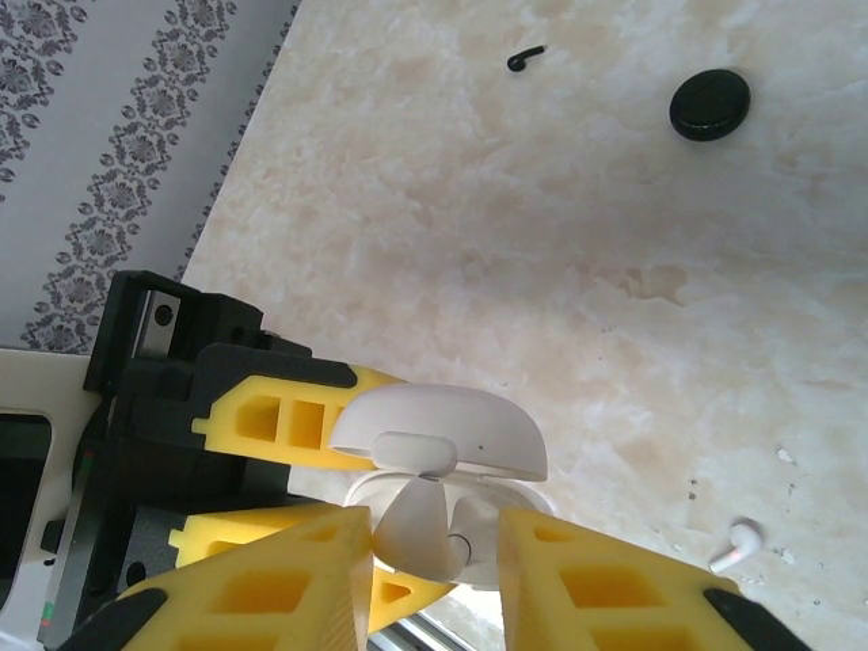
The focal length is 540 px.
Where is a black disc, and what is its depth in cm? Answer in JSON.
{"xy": [709, 105], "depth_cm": 35.4}
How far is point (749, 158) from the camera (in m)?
0.350
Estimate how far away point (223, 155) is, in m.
0.705
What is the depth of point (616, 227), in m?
0.384
